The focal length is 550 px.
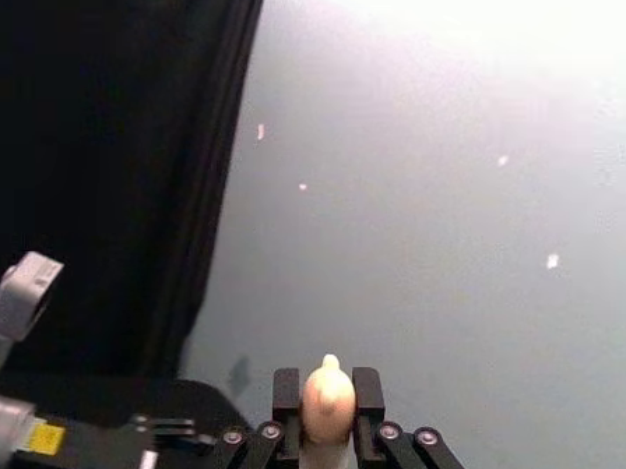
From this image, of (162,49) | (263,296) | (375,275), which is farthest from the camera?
(162,49)

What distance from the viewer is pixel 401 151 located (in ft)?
2.158

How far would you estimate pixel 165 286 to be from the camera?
3.357 ft

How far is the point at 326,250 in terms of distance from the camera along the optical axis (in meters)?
0.754

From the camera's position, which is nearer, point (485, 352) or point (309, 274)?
point (485, 352)

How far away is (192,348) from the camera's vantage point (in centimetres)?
105.9

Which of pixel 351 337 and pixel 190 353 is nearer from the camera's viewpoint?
pixel 351 337

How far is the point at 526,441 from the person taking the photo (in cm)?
47.6

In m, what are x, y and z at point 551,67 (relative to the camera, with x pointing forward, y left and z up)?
(0.506, -0.220, 0.155)

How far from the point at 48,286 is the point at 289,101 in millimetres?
629

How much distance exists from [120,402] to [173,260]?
29.4 centimetres

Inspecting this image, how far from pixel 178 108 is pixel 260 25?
0.728 ft

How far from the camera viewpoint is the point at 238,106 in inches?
41.14

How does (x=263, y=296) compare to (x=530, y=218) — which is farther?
(x=263, y=296)

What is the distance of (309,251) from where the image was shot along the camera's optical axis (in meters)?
0.786

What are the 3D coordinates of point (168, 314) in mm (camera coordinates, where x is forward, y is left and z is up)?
(1037, 273, -151)

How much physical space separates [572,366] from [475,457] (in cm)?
13.0

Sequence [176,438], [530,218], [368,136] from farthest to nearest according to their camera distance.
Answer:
[368,136] → [530,218] → [176,438]

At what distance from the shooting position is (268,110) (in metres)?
0.951

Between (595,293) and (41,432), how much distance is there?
43.9cm

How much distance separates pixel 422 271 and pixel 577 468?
0.769ft

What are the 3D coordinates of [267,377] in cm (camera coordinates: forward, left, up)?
(82.5, 6.8, -21.2)

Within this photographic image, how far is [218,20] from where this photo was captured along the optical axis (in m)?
1.026
